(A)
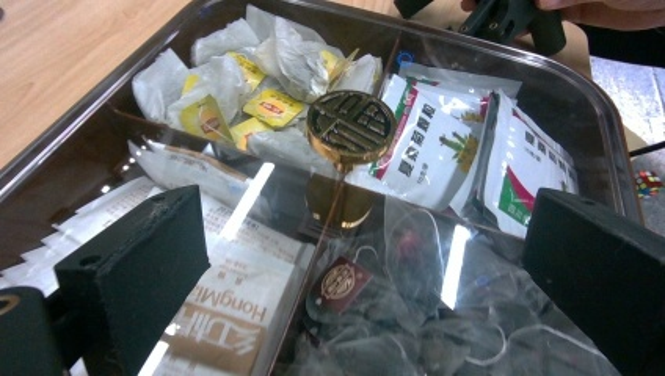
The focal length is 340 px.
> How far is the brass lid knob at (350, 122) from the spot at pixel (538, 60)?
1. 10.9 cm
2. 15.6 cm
2
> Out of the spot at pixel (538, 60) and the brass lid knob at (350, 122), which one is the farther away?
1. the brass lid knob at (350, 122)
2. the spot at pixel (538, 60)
2
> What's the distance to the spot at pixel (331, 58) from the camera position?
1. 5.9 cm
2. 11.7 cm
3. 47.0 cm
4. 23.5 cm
4
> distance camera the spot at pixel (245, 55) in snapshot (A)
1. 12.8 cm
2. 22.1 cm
2
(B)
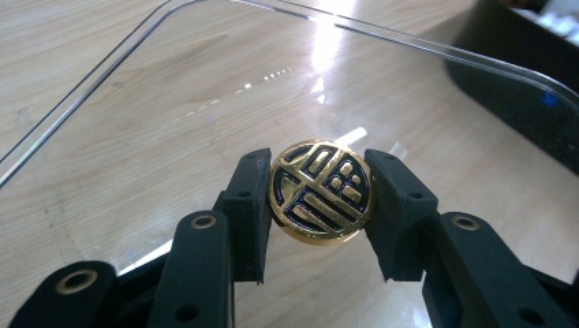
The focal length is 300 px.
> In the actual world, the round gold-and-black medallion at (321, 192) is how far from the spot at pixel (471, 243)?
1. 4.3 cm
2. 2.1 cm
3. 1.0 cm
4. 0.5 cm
1
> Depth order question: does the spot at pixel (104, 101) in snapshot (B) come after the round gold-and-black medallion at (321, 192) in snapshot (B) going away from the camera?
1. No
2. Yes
2
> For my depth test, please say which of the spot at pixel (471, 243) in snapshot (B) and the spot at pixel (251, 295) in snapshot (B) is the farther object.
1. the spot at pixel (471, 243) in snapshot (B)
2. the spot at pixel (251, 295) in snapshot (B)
2
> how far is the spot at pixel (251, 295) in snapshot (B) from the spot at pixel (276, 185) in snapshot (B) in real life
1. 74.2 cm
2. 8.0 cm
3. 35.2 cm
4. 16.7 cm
2
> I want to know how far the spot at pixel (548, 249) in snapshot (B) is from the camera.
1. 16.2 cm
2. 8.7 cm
1
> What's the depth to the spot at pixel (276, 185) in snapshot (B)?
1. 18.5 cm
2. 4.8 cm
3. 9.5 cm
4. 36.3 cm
3
